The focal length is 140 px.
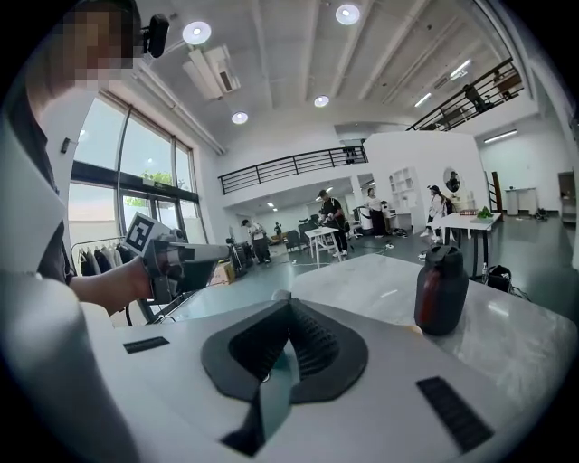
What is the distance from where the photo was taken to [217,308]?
193.9 cm

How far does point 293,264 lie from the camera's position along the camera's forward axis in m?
3.52

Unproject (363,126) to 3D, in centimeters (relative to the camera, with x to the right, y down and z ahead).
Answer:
(371.8, -555.3, 552.5)

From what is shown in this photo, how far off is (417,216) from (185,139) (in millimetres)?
7184

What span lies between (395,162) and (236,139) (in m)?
5.89

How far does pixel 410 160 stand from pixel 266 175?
4772mm

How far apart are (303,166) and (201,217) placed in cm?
406.8

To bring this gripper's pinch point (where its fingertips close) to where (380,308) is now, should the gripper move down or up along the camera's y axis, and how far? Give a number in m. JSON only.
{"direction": "down", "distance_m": 0.210}

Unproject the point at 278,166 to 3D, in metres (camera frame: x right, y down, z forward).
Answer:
(-0.508, -2.571, 4.967)

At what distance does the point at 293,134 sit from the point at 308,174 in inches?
74.12

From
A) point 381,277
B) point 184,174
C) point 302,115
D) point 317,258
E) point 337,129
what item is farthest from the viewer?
point 337,129

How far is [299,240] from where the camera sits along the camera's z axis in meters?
4.60

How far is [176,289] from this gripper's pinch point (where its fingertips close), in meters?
0.21

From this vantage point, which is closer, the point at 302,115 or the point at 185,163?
the point at 185,163

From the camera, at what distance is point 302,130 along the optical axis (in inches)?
189.76

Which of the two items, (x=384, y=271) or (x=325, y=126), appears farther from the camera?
(x=325, y=126)

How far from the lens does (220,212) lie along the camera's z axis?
4.57 m

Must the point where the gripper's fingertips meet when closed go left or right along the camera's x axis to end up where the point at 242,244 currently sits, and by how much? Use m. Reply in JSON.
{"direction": "left", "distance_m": 1.571}

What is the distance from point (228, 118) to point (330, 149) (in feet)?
13.89

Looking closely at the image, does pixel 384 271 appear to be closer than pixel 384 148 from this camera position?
Yes

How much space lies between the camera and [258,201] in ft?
18.46

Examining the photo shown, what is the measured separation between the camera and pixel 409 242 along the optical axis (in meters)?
2.54

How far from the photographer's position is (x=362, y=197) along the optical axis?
491.3 cm

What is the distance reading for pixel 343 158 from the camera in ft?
16.75

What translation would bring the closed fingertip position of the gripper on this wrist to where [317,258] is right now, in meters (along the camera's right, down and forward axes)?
(0.534, 0.441, 2.546)

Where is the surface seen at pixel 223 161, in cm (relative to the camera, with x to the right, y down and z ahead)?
(-279.5, -294.6, 488.6)

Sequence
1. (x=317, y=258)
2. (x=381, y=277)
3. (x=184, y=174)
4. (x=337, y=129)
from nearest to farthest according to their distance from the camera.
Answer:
1. (x=381, y=277)
2. (x=317, y=258)
3. (x=184, y=174)
4. (x=337, y=129)
